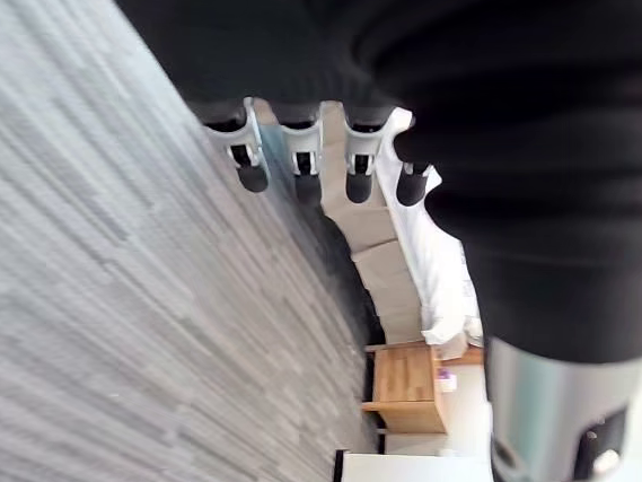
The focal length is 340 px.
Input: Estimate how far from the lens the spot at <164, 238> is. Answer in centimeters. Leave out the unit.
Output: 82.6
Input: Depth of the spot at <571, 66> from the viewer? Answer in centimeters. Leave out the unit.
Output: 4.2
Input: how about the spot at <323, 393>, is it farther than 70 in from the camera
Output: no
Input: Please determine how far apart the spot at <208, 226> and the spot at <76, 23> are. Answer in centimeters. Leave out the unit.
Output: 48.7
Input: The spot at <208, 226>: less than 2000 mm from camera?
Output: yes
